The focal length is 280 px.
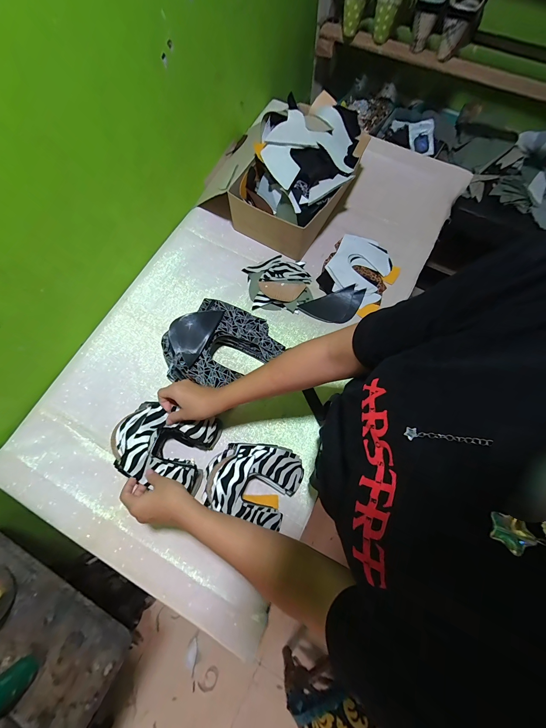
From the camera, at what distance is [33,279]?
1.538ft

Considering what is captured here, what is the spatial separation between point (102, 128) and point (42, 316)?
0.351 metres

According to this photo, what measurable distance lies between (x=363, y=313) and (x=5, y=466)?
0.811 meters

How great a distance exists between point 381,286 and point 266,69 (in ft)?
2.209

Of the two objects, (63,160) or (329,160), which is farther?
(329,160)

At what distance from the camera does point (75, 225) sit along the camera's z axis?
0.517 m

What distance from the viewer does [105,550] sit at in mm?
504

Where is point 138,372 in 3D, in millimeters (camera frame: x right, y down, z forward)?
(-299, 20, 613)

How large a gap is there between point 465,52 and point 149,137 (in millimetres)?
830

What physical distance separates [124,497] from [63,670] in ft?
1.117

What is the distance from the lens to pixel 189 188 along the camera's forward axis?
70.7cm

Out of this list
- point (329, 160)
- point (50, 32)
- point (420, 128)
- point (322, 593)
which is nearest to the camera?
point (322, 593)

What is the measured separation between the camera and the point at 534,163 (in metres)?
0.832

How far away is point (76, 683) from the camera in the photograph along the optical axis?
46.6cm

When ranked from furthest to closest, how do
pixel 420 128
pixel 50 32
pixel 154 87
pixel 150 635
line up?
pixel 150 635, pixel 420 128, pixel 154 87, pixel 50 32

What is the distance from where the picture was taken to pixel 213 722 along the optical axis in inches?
38.98

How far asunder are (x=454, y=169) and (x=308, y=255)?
1.474ft

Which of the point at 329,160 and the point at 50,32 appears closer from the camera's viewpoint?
the point at 50,32

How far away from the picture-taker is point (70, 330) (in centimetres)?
59.0

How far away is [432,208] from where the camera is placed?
2.351 ft

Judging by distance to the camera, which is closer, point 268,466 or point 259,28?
point 268,466

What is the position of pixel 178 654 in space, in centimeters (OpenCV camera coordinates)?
(-36.2, 111.3, 106.1)

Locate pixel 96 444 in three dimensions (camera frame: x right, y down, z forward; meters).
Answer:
(-0.362, 0.166, 0.567)
